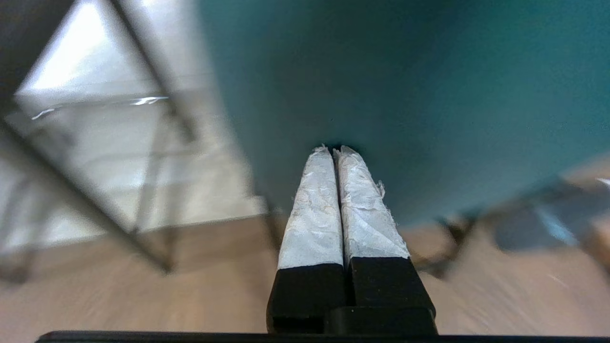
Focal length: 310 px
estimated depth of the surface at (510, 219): 83.3cm
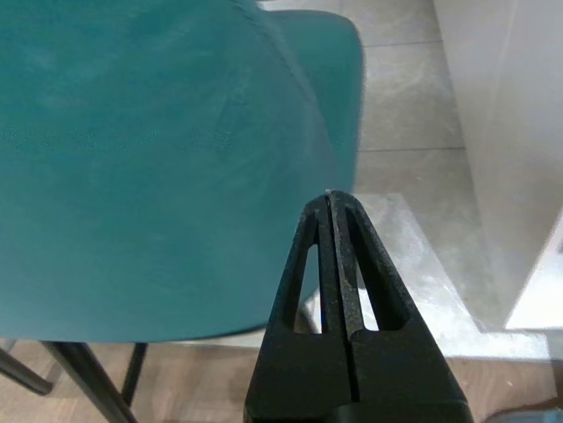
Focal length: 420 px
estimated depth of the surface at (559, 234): 51.7cm
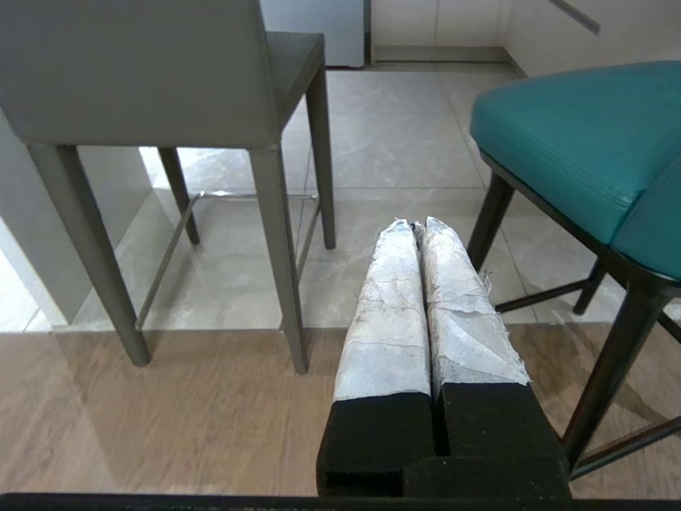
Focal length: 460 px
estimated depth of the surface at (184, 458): 89.7cm
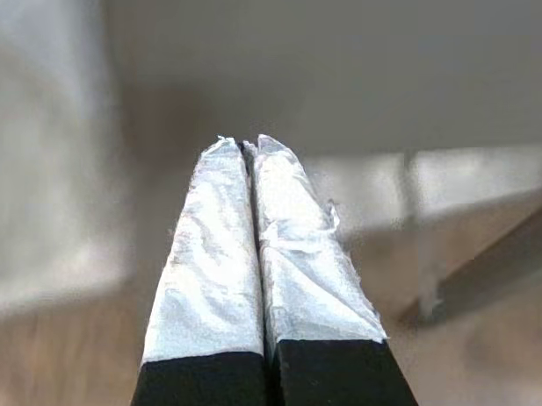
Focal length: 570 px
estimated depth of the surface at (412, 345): 82.4cm
